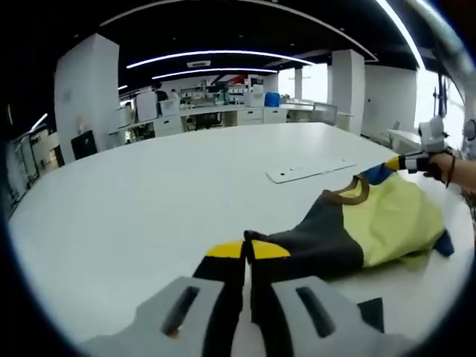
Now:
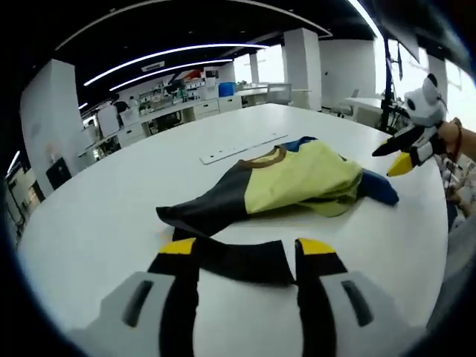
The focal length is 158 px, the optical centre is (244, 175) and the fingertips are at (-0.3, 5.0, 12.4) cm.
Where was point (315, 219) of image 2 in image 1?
[403, 274]
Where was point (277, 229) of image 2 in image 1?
[379, 285]
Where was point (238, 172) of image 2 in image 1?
[327, 207]
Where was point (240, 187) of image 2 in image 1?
[340, 227]
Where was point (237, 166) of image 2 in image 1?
[323, 198]
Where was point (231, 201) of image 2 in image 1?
[344, 247]
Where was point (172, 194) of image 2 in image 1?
[235, 211]
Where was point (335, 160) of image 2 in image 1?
[432, 205]
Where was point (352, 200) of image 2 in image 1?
[429, 252]
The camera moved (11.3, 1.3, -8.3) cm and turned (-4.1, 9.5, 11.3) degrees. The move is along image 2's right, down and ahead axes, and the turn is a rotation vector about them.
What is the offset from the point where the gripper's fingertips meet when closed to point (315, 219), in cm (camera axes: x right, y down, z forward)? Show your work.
Match in image 1: (403, 274)
Lens distortion: too large to triangulate
Depth by eye: about 21.5 cm
Right of the camera: about 10.7 cm
Down from the camera: about 6.7 cm
From the fingertips = (right, down, depth) - fingertips = (10.7, 6.7, 21.5) - (-0.3, 5.0, 12.4) = (11.0, 1.7, 9.1) cm
Would the fingertips close on that exact spot? no
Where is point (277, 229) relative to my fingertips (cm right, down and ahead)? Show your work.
Match in image 1: (379, 285)
Lens distortion: too large to triangulate
Depth by eye: about 21.3 cm
Right of the camera: about 4.7 cm
Down from the camera: about 7.7 cm
From the fingertips = (right, down, depth) - fingertips = (4.7, 7.7, 21.3) - (-0.3, 5.0, 12.4) = (5.0, 2.7, 8.9) cm
Would the fingertips close on that exact spot? no
